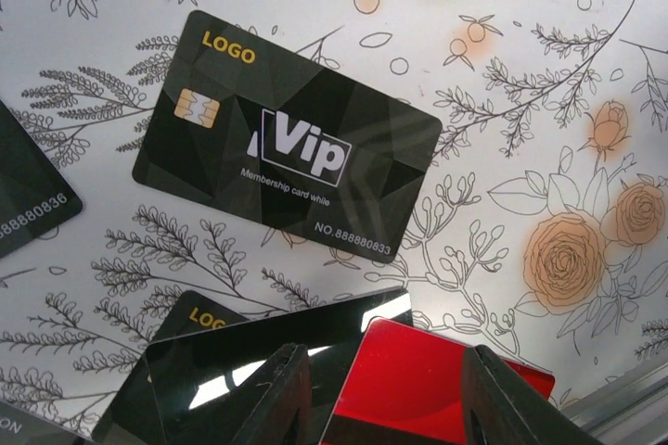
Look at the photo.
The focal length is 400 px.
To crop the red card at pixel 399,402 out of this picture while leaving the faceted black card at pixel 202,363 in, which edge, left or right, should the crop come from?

right

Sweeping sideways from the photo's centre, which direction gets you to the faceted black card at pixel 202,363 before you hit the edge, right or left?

left

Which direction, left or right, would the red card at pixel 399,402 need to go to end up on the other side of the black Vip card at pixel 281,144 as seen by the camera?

left

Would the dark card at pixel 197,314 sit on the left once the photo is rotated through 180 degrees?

no

